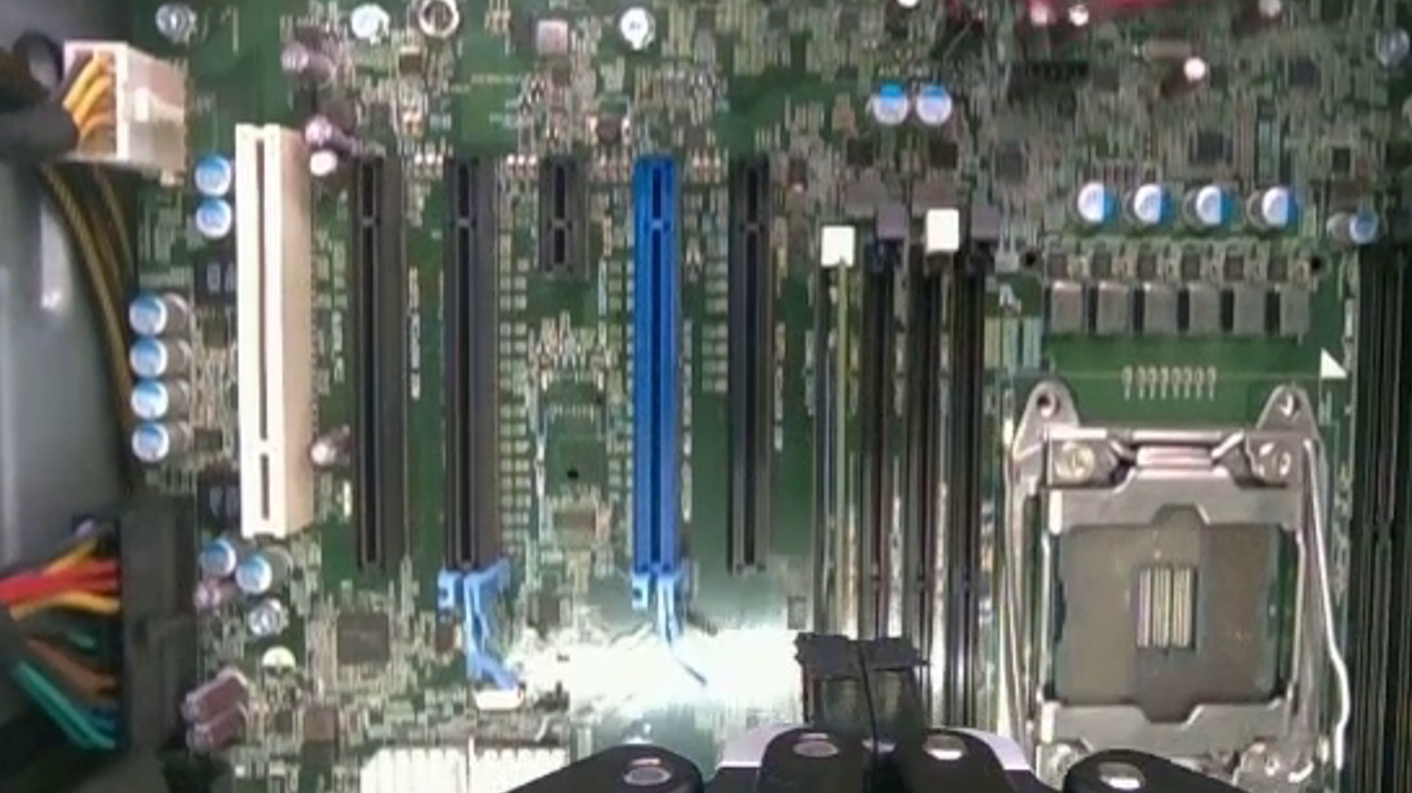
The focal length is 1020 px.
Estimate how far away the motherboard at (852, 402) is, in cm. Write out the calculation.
Real size ≈ 26.9 cm
Endpoints: (145, 430), (1359, 383)
Size in pixels = √((1359 - 145)² + (430 - 383)²) = 1215 px
Depth = focal length · real size / size in pixels = 1020 · 26.9 / 1215 = 22.6 cm
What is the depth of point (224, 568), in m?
0.218
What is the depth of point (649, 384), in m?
0.220
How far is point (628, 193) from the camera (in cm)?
22.6
